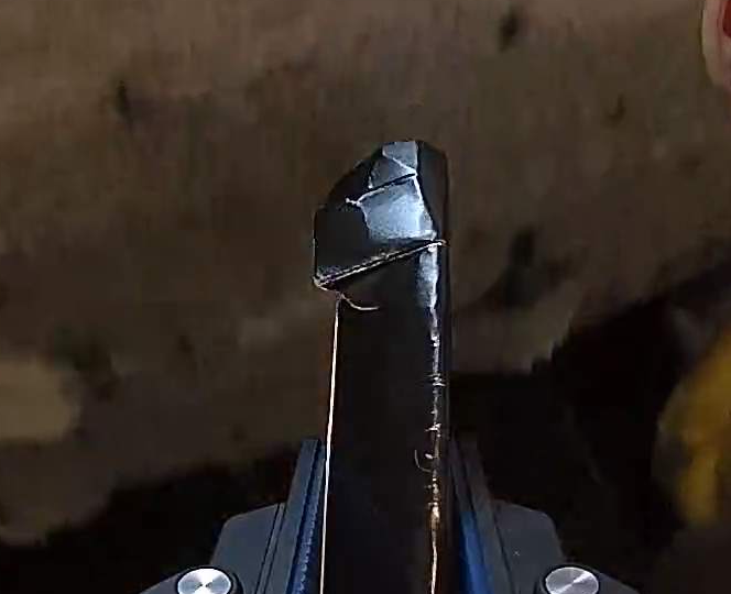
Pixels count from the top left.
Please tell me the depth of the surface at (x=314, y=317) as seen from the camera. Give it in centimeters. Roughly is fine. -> 22
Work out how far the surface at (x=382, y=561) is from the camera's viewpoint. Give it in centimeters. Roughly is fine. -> 9
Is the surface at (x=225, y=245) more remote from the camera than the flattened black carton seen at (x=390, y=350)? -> yes
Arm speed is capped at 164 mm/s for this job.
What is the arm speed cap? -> 164 mm/s
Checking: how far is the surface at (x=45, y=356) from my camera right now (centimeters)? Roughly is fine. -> 18
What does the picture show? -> A shiny black item with a creased, worn end is held between two gripper jaws against a blurry brown and dark background.
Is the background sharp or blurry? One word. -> Blurry
